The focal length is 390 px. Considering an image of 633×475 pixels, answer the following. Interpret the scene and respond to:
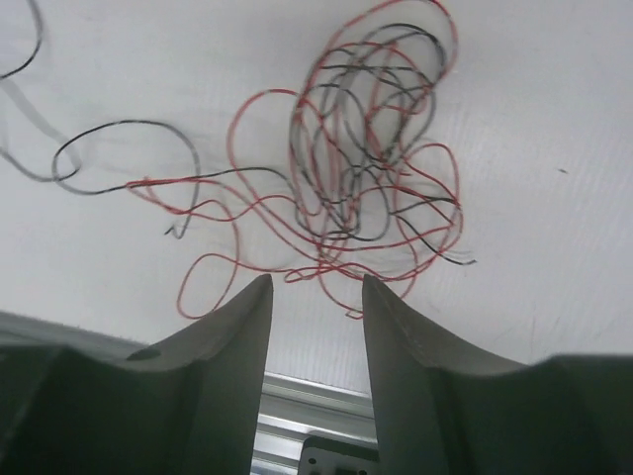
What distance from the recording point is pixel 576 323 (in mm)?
249

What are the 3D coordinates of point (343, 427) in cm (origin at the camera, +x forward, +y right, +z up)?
(30.3, 1.6, -15.0)

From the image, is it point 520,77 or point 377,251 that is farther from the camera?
point 377,251

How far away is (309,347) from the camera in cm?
28.6

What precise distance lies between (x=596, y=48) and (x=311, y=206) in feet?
0.583

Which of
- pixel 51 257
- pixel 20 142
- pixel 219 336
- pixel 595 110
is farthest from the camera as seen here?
pixel 51 257

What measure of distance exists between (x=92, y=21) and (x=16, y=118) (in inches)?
3.53

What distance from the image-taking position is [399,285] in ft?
0.852

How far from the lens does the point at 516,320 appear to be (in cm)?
25.4

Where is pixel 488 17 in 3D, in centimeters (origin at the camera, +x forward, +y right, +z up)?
(20.9, 8.8, 11.8)

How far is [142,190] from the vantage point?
26.8cm

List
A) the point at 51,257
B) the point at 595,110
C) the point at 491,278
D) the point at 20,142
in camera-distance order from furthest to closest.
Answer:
1. the point at 51,257
2. the point at 20,142
3. the point at 491,278
4. the point at 595,110

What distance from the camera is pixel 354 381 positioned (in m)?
0.290

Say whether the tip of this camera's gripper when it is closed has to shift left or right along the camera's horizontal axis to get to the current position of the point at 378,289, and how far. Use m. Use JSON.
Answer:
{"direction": "right", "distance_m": 0.019}

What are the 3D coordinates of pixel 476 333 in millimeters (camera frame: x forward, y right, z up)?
(261, 103, -66)

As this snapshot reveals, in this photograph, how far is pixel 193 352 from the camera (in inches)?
3.04

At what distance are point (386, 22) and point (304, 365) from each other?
235 millimetres

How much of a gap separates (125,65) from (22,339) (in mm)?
250

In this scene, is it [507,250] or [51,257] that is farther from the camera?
[51,257]

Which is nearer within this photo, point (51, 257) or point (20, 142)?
point (20, 142)

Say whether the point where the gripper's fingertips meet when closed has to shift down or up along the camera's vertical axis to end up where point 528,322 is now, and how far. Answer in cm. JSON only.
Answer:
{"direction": "down", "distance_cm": 3.8}

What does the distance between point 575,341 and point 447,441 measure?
0.244 m

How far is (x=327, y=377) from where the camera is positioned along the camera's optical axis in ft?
0.959

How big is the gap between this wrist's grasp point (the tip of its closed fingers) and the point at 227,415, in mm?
71

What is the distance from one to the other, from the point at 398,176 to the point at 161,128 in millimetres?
157

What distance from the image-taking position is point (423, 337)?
0.287 feet

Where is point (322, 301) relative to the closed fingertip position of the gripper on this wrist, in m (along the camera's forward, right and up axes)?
(0.124, 0.001, -0.028)
